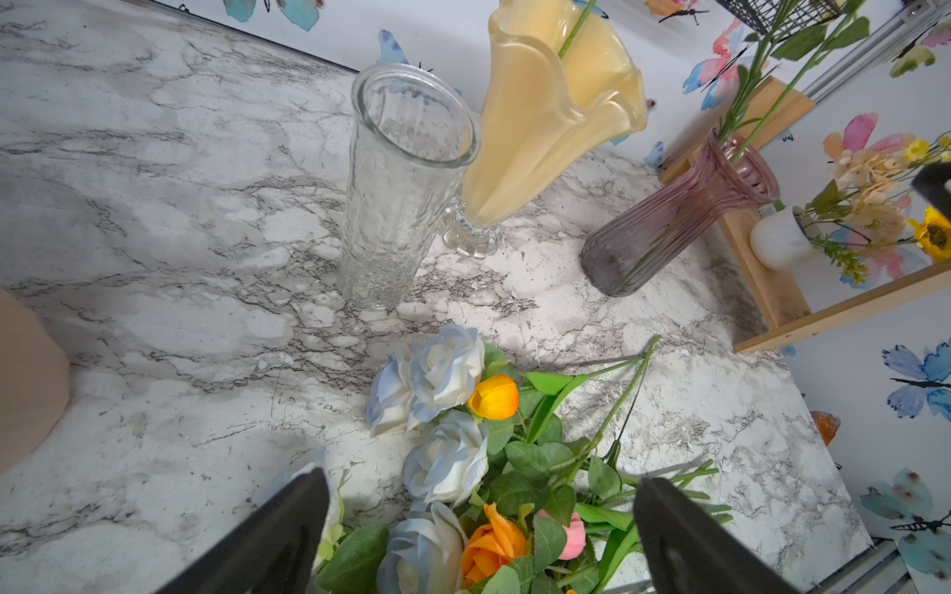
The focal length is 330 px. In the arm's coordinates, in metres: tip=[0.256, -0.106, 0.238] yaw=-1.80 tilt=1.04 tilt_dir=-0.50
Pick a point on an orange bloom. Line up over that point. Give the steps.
Orange bloom: at (493, 401)
Spot straight below the gripper: (366, 499)
Offset right in the image ≈ 0.068 m
Offset up in the image ≈ 0.059 m
Image right, in the arm's axes = (cos(yaw), sin(yaw)) = (cos(-1.80), sin(-1.80)) = (-0.227, -0.974)
Image up, in the arm's axes = (-sin(yaw), cos(yaw)) = (0.974, -0.227)
Move = offset right × image right + offset up × image up = 0.068 × (-0.227, -0.974) + 0.059 × (0.974, -0.227) = (0.042, -0.080) m
Target = tip + move = (0.256, -0.106) + (0.042, -0.080) = (0.298, -0.186) m
Length of the move = √(0.042² + (-0.080)²) = 0.090 m
Already lined up (within 0.02 m)? 0.090 ≥ 0.02, so no
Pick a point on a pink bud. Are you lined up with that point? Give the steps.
Pink bud: at (576, 530)
Spot straight below the gripper: (366, 499)
Offset right in the image ≈ 0.140 m
Offset up in the image ≈ -0.020 m
Image right, in the arm's axes = (cos(yaw), sin(yaw)) = (cos(-1.80), sin(-1.80)) = (-0.227, -0.974)
Image up, in the arm's axes = (-sin(yaw), cos(yaw)) = (0.974, -0.227)
Move = offset right × image right + offset up × image up = 0.140 × (-0.227, -0.974) + (-0.020) × (0.974, -0.227) = (-0.051, -0.132) m
Target = tip + move = (0.256, -0.106) + (-0.051, -0.132) = (0.205, -0.238) m
Length of the move = √((-0.051)² + (-0.132)²) = 0.142 m
Lined up (within 0.02 m)? 0.142 ≥ 0.02, so no
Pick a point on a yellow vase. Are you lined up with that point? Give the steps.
Yellow vase: at (559, 106)
Spot straight below the gripper: (366, 499)
Offset right in the image ≈ 0.063 m
Offset up in the image ≈ 0.216 m
Image right, in the arm's axes = (cos(yaw), sin(yaw)) = (cos(-1.80), sin(-1.80)) = (-0.227, -0.974)
Image up, in the arm's axes = (-sin(yaw), cos(yaw)) = (0.974, -0.227)
Move = offset right × image right + offset up × image up = 0.063 × (-0.227, -0.974) + 0.216 × (0.974, -0.227) = (0.196, -0.110) m
Target = tip + move = (0.256, -0.106) + (0.196, -0.110) = (0.452, -0.216) m
Length of the move = √(0.196² + (-0.110)²) = 0.225 m
Lined up (within 0.02 m)? 0.225 ≥ 0.02, so no
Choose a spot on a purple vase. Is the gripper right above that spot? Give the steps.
Purple vase: at (625, 252)
Spot straight below the gripper: (366, 499)
Offset right in the image ≈ 0.266 m
Offset up in the image ≈ 0.255 m
Image right, in the arm's axes = (cos(yaw), sin(yaw)) = (cos(-1.80), sin(-1.80)) = (-0.227, -0.974)
Image up, in the arm's axes = (-sin(yaw), cos(yaw)) = (0.974, -0.227)
Move = offset right × image right + offset up × image up = 0.266 × (-0.227, -0.974) + 0.255 × (0.974, -0.227) = (0.188, -0.317) m
Target = tip + move = (0.256, -0.106) + (0.188, -0.317) = (0.444, -0.423) m
Length of the move = √(0.188² + (-0.317)²) = 0.369 m
Lined up (within 0.02 m)? 0.369 ≥ 0.02, so no
